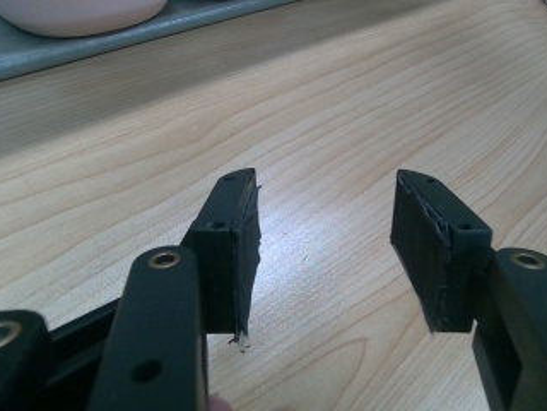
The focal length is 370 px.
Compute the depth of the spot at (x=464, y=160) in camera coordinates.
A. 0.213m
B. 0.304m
A.
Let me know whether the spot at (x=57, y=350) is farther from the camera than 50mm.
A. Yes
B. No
A.
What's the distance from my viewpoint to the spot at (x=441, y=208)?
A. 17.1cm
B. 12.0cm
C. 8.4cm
C.
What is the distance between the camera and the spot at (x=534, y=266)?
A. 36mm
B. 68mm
B.
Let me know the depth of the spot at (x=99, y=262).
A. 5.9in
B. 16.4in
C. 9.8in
A.
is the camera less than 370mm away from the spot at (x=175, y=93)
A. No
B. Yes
B.
